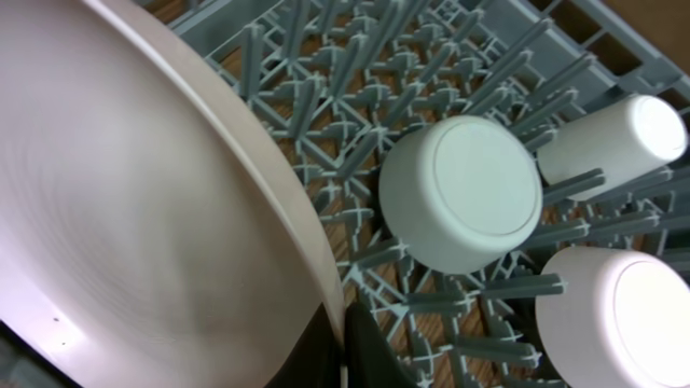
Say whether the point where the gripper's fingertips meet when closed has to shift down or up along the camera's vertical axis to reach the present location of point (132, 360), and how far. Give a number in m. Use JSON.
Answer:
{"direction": "down", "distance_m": 0.030}

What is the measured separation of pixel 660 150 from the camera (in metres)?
0.26

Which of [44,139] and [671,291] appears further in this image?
[671,291]

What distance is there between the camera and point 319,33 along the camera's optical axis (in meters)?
0.34

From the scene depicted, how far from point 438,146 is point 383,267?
11.1 cm

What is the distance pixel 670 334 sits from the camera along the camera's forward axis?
0.750 feet

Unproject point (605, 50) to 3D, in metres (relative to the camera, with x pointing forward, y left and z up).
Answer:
(0.349, -0.266, 0.144)

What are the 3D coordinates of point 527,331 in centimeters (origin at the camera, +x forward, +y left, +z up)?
(27.4, -14.7, -11.0)

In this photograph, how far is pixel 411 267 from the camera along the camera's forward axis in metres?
0.28

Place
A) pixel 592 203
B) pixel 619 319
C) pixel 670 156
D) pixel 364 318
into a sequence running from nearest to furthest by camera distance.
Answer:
pixel 364 318 → pixel 619 319 → pixel 670 156 → pixel 592 203

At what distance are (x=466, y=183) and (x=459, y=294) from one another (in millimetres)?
70

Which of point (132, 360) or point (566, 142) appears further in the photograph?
point (566, 142)

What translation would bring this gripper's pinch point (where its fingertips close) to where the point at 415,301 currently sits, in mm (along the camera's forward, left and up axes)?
(169, -56, -47)

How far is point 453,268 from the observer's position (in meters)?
0.25

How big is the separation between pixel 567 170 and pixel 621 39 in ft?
0.48

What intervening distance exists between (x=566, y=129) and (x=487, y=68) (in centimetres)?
11.2

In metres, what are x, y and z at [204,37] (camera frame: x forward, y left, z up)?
(0.265, 0.105, 0.118)

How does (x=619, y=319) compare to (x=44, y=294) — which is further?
(x=619, y=319)

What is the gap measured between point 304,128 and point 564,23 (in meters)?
0.29

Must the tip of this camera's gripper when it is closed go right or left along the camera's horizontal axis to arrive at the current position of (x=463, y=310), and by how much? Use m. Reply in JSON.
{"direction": "right", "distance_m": 0.072}

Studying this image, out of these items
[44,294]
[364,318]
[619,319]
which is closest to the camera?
[364,318]

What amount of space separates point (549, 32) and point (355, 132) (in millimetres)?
238

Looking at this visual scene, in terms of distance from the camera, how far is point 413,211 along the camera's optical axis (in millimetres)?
229

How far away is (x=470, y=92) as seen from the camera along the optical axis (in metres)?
0.37

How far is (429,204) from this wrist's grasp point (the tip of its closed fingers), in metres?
0.14

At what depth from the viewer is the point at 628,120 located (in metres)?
0.27

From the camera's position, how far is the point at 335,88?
30.8cm
